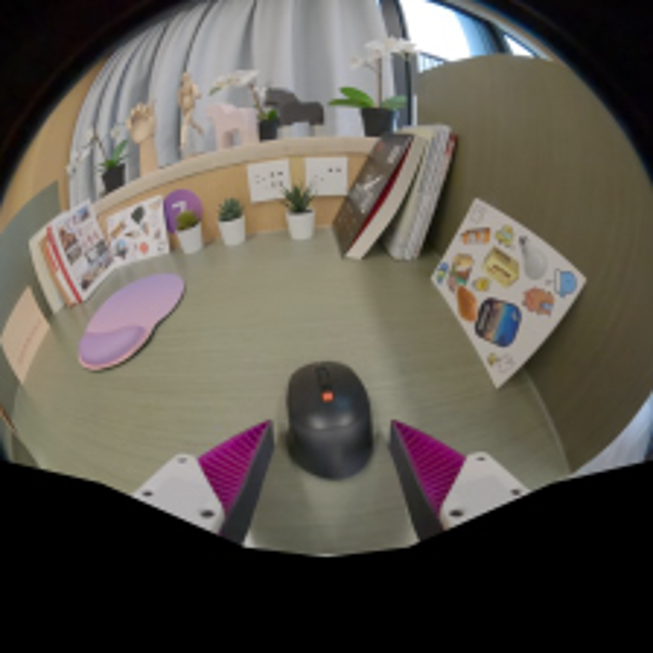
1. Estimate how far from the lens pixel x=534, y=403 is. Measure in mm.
195 mm.
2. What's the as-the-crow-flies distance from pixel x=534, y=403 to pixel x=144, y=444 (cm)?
40.7 cm.
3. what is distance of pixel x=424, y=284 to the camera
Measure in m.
0.364 m.
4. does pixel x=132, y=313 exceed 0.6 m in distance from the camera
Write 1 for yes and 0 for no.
0
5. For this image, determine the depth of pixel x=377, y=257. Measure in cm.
42.8 cm.
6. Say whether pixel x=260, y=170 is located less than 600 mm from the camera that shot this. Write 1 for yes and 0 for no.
1
